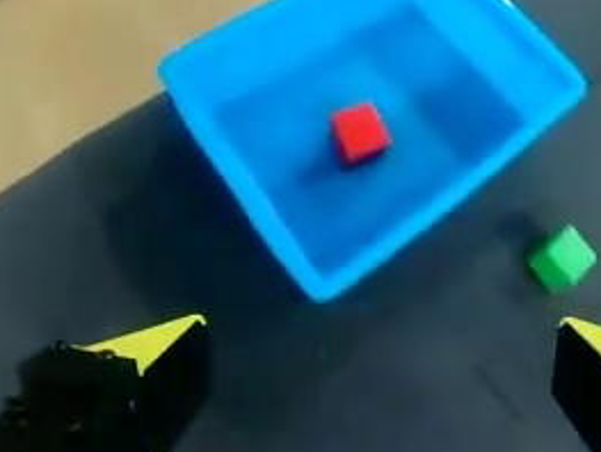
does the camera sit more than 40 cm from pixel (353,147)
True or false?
false
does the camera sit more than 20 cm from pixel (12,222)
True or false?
true
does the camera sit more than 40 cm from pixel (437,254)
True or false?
false
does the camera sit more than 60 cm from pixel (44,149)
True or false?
true
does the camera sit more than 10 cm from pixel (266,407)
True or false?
true
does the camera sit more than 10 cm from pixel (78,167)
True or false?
true
